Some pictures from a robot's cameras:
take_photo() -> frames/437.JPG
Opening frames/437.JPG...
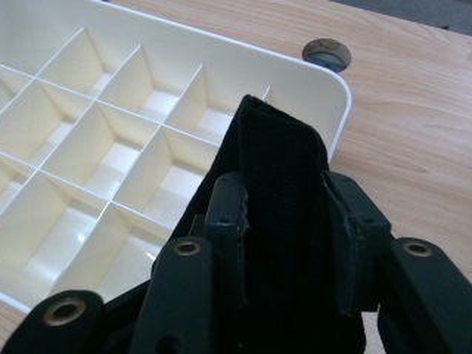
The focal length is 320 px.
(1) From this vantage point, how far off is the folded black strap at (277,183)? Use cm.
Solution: Roughly 9.4 cm from the viewpoint.
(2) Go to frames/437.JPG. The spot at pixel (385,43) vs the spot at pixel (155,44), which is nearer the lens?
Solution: That's the spot at pixel (155,44).
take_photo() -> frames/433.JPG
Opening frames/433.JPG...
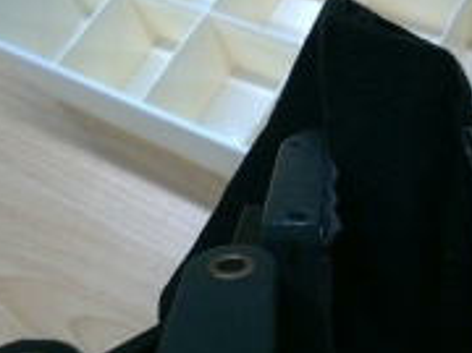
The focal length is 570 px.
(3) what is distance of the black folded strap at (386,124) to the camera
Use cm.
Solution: Looks like 9.2 cm.
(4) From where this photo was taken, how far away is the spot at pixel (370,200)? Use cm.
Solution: I'd say 9.1 cm.
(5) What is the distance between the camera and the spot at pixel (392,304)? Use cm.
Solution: Maybe 8.8 cm.
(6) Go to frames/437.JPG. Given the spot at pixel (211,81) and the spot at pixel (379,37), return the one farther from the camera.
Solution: That would be the spot at pixel (379,37).
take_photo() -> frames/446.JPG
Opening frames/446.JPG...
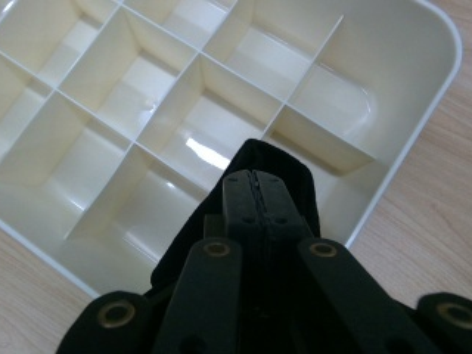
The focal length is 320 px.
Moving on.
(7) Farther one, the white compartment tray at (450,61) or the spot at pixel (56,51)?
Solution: The spot at pixel (56,51), it's more distant.
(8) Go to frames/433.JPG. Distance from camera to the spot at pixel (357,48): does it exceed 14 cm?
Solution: No
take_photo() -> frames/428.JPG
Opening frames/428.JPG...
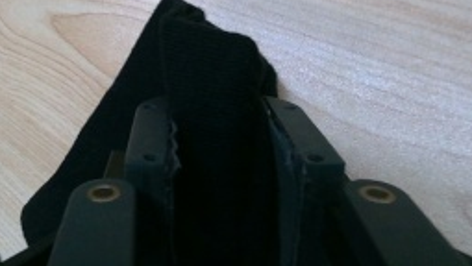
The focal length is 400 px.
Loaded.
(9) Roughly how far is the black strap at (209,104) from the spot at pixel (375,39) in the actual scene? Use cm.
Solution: Just about 5.6 cm.
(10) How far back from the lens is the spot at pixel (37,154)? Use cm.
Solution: About 15.1 cm.
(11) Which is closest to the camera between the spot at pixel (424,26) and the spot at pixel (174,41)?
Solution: The spot at pixel (174,41), it seems.
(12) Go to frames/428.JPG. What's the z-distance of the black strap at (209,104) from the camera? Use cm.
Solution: I'd estimate 9.5 cm.
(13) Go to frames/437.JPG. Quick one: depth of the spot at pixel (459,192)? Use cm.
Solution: About 24.5 cm from the camera.
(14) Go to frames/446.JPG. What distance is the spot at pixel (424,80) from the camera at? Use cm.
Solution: I'd estimate 17.2 cm.
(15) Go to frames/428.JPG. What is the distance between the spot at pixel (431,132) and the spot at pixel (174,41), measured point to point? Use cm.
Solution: ~7.1 cm
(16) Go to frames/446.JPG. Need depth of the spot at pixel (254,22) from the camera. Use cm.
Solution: 22.9 cm, roughly.
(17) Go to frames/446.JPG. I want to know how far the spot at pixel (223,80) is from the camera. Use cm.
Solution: Around 19.4 cm.
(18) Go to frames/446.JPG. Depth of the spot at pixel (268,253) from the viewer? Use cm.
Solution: Approximately 8.1 cm.
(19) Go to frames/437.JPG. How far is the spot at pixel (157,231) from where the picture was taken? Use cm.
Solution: 21.8 cm, roughly.
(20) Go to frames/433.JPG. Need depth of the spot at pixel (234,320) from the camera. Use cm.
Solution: I'd say 6.3 cm.
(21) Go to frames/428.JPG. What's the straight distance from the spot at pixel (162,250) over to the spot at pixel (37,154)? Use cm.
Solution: Somewhere around 9.8 cm.
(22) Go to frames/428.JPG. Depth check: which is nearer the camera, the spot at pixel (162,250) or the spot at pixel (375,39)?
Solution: Should be the spot at pixel (162,250).
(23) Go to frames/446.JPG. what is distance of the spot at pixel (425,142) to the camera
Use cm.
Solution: I'd say 22.4 cm.
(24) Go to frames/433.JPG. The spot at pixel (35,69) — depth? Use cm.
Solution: Depth: 28.2 cm.
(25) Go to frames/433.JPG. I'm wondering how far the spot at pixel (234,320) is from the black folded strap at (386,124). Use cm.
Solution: Around 4.5 cm.
